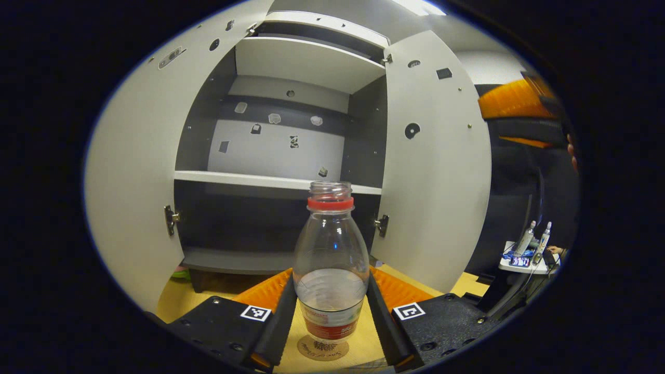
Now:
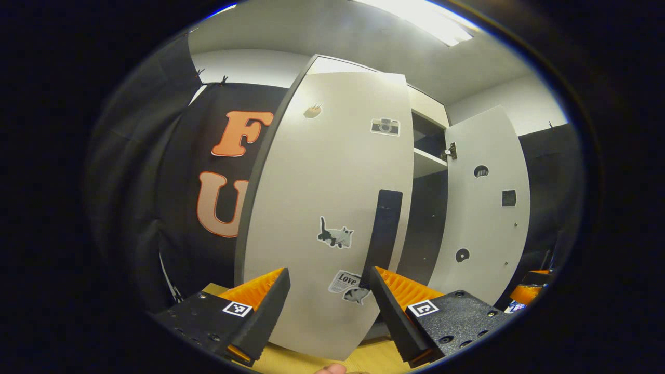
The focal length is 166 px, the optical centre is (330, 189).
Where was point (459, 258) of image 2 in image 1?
[410, 135]
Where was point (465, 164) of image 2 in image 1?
[400, 64]
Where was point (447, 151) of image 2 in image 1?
[384, 60]
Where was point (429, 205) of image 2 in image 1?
[372, 104]
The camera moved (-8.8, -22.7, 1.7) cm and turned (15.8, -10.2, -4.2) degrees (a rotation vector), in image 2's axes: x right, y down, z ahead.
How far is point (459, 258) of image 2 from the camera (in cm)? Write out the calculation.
Same point in image 1: (410, 135)
Lens distortion: too large to triangulate
Estimated depth ~ 29.5 cm
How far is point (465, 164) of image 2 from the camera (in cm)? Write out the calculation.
Same point in image 1: (400, 64)
Lens distortion: too large to triangulate
Estimated depth ~ 35.0 cm
